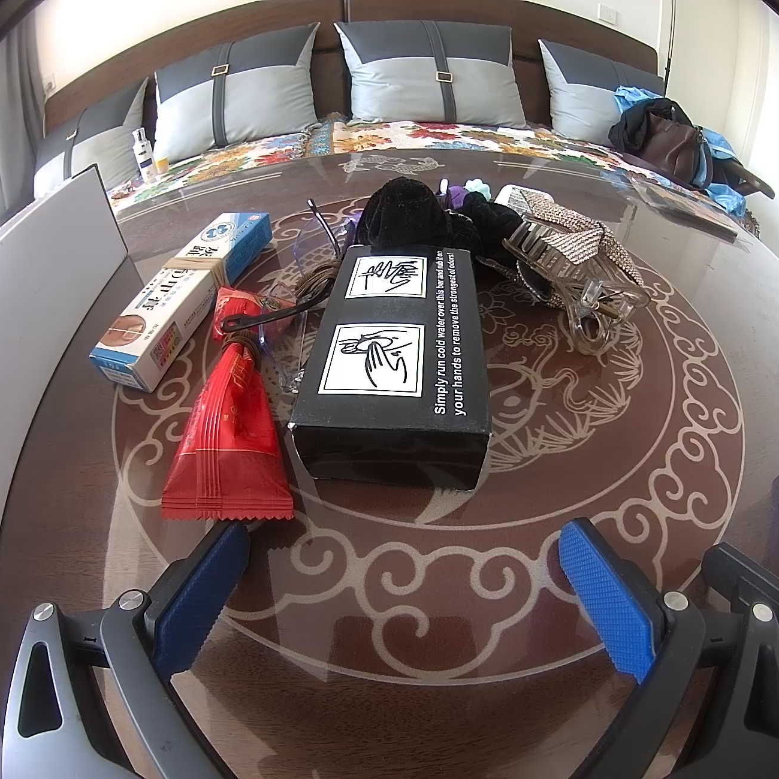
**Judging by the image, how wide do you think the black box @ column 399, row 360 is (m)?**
0.056 meters

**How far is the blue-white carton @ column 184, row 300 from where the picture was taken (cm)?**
15.7 centimeters

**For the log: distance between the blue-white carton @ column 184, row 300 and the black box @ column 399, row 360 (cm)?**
12.5 centimeters

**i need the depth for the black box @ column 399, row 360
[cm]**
11.2 centimeters

